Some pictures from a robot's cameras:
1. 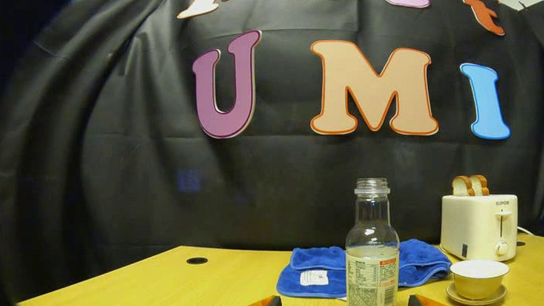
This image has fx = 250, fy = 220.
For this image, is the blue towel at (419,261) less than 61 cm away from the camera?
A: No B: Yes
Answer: B
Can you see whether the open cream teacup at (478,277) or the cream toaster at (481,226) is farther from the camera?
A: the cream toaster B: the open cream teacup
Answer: A
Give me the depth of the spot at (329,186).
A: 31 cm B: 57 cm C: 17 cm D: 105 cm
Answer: B
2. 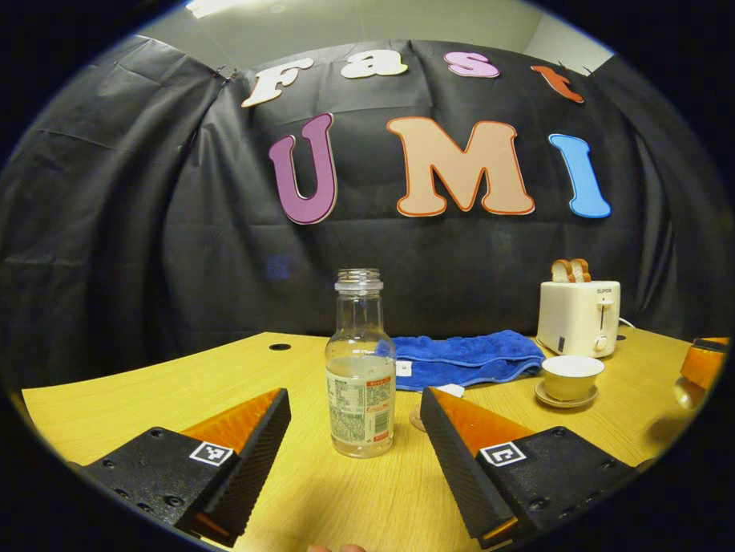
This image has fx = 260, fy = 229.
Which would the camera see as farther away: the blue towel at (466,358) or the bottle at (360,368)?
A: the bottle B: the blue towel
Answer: B
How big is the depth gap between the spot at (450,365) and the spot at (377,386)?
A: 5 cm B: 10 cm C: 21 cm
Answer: C
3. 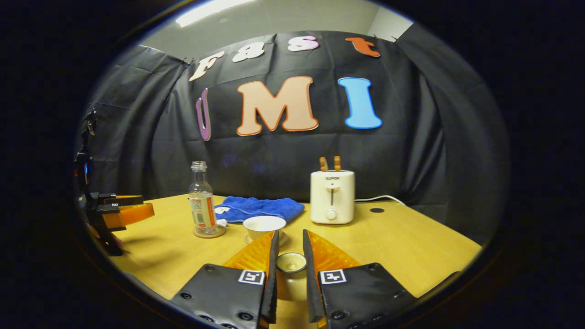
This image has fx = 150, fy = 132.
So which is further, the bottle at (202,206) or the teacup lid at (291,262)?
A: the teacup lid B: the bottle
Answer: B
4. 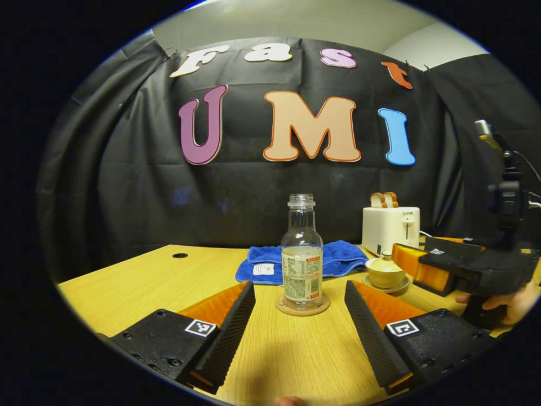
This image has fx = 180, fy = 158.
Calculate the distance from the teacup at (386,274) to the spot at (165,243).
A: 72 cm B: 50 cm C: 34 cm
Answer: A
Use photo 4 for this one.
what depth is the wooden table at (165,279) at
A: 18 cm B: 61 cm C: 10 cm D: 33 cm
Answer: D
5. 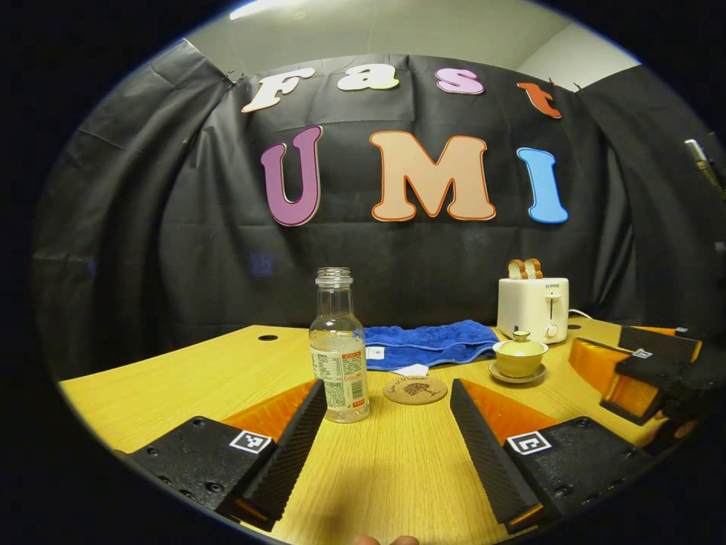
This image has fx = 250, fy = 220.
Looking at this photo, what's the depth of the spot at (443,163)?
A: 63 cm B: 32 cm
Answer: A
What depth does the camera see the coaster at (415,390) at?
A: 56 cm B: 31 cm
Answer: B
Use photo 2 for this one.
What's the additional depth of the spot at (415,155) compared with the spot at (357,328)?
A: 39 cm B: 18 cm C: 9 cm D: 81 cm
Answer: A
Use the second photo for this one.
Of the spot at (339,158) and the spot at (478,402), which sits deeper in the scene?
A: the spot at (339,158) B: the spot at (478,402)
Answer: A
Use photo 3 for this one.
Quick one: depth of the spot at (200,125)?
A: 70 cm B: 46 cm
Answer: A
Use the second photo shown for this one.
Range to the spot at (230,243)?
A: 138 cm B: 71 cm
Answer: B
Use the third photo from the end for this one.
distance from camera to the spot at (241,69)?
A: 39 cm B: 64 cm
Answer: B
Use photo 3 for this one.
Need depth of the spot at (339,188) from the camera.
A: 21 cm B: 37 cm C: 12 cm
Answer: B
